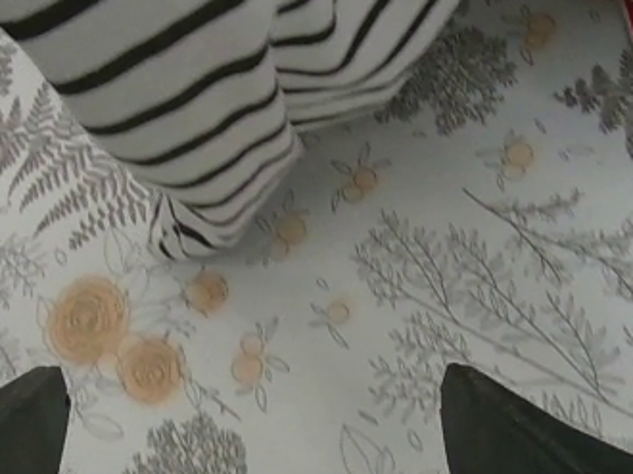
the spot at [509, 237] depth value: 11 inches
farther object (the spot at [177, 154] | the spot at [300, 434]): the spot at [300, 434]
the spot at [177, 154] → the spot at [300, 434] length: 5 inches
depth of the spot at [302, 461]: 11 inches
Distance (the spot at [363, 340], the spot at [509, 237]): 3 inches
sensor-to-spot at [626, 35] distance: 12 inches
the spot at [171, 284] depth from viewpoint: 13 inches
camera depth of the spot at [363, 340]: 11 inches
